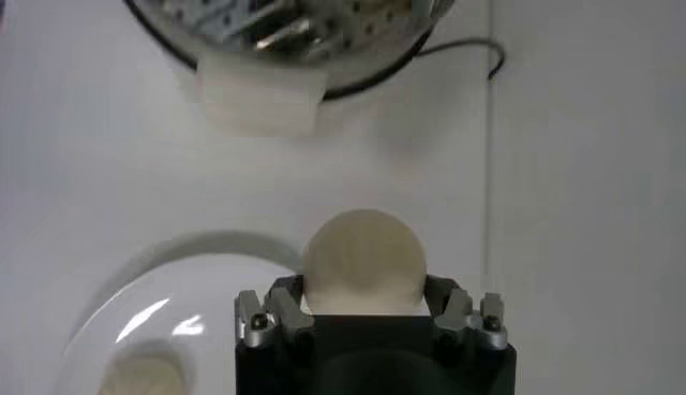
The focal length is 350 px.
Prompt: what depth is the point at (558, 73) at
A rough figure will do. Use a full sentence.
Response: The distance from the camera to the point at (558, 73) is 57cm.

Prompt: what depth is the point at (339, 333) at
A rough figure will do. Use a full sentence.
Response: The distance from the camera to the point at (339, 333) is 15cm.

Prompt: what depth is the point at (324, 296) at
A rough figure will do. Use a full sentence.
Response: The distance from the camera to the point at (324, 296) is 22cm.

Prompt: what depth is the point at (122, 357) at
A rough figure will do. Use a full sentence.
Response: The distance from the camera to the point at (122, 357) is 38cm.

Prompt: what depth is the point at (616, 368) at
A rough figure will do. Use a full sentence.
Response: The distance from the camera to the point at (616, 368) is 53cm.

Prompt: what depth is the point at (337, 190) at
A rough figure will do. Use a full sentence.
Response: The distance from the camera to the point at (337, 190) is 46cm.

